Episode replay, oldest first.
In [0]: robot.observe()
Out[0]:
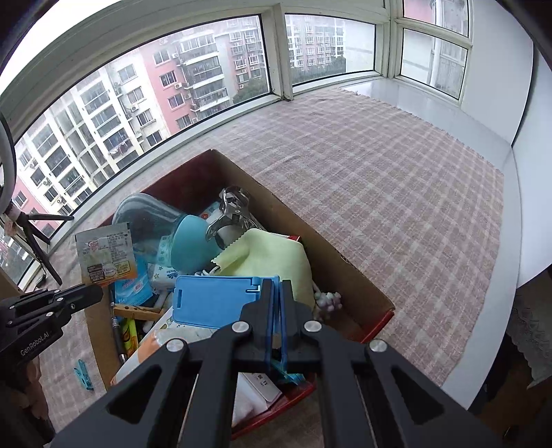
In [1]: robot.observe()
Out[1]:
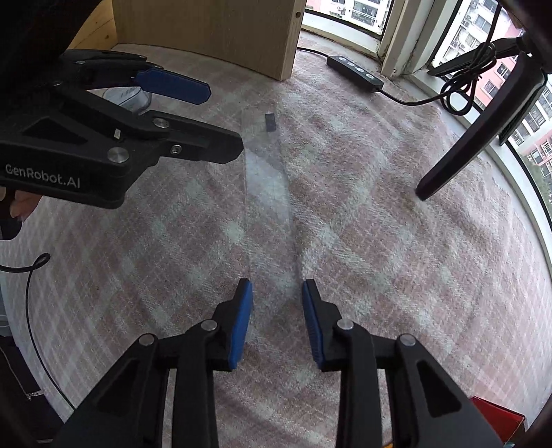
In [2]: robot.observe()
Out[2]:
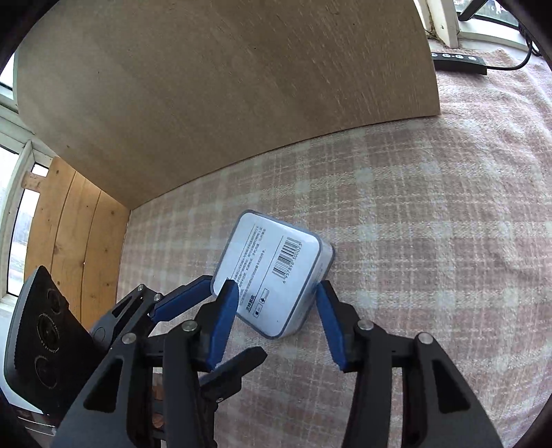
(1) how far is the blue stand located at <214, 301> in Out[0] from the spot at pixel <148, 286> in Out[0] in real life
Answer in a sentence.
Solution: They're about 0.140m apart.
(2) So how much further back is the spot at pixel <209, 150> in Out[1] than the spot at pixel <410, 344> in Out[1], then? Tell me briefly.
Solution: About 0.033m further away.
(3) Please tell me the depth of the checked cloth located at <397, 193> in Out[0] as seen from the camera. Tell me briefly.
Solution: Somewhere near 0.314m.
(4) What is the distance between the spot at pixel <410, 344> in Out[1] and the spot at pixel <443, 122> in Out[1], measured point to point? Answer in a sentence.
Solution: The distance is about 0.233m.
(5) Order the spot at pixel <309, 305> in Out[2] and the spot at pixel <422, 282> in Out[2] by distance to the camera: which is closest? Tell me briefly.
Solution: The spot at pixel <422, 282> in Out[2], it seems.
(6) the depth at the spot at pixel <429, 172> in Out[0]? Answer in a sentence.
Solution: It's about 0.339m away.
